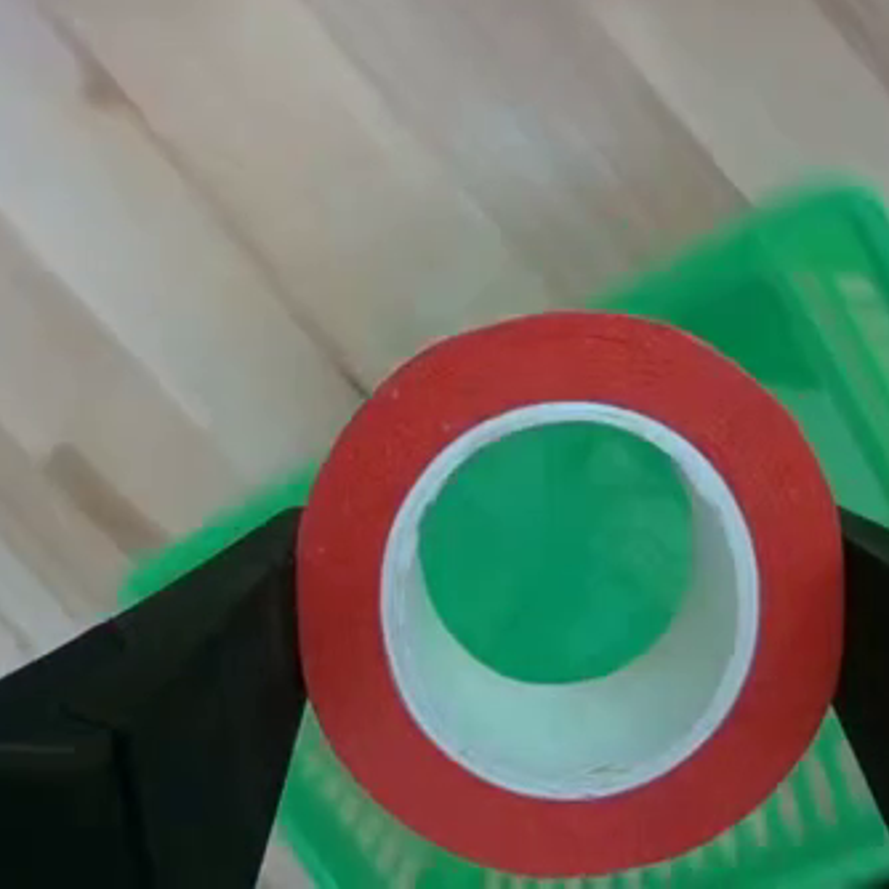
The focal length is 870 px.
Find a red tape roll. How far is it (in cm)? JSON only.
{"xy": [538, 810], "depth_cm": 8.9}
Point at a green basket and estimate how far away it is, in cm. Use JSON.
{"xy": [799, 288], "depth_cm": 18.6}
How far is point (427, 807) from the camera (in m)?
0.09
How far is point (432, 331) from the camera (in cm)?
20.3
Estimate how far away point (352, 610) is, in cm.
8.9
